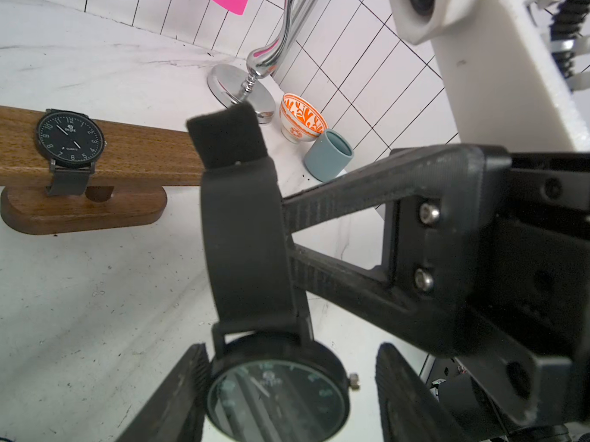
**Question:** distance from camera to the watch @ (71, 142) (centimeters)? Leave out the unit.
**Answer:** 20.3

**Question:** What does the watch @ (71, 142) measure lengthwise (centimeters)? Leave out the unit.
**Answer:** 5.7

